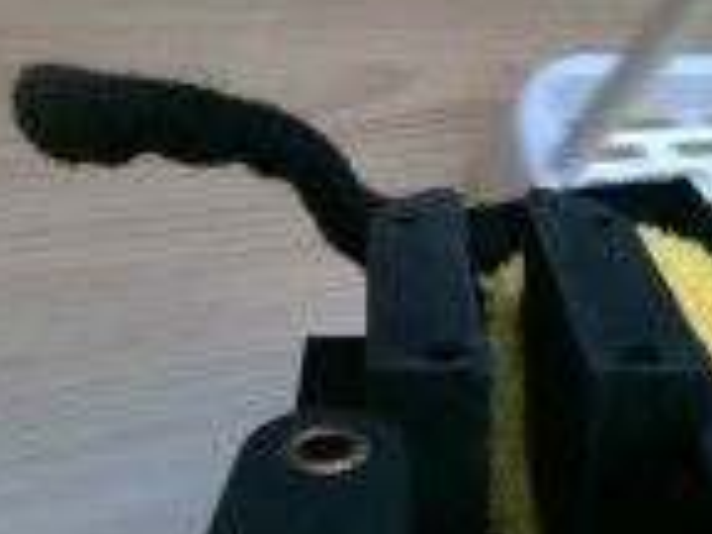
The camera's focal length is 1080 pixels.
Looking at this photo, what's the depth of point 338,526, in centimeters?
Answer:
It's about 6.4 centimeters away.
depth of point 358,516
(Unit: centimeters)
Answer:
Roughly 6.5 centimeters from the viewpoint.
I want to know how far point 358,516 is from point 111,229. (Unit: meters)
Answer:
roughly 0.152 meters
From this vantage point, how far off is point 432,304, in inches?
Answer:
3.3 inches.
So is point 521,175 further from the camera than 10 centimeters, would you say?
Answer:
Yes.
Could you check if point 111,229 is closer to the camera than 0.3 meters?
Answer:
Yes.
